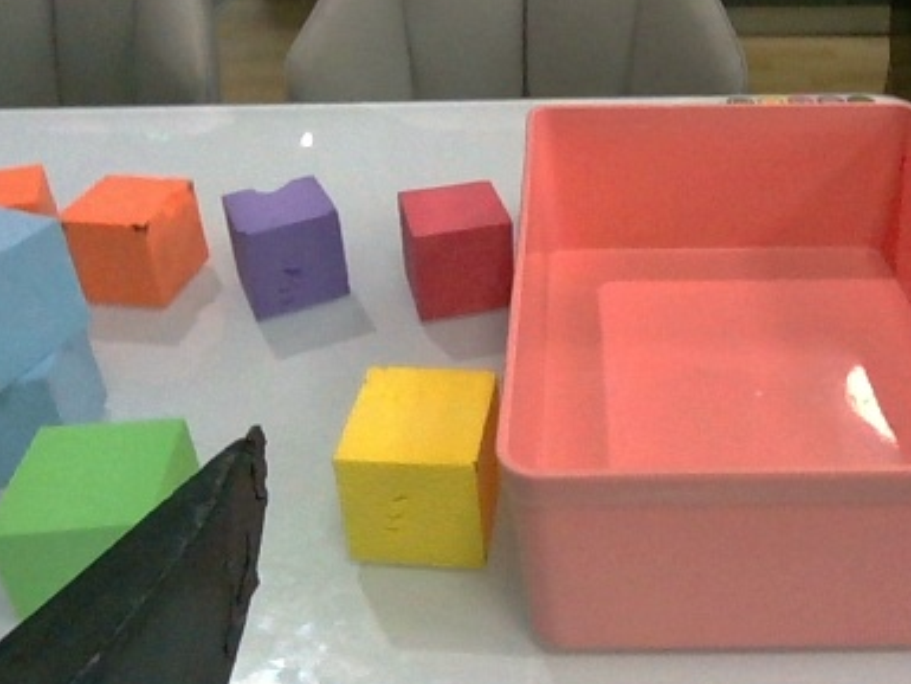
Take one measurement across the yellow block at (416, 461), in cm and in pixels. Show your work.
Actual size ~ 8.4 cm
Edges: (413, 565), (420, 368)
Size in pixels = sqrt((420 - 413)**2 + (565 - 368)**2) = 197 px
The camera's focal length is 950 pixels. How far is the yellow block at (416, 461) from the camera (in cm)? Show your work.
Depth = focal length * actual size / size in pixels = 950 * 8.4 / 197 = 40.5 cm
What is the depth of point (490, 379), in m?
0.421
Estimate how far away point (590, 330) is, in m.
0.563
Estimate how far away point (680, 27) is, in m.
0.994
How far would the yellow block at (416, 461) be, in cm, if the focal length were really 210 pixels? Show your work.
Depth = focal length * actual size / size in pixels = 210 * 8.4 / 197 = 9.0 cm
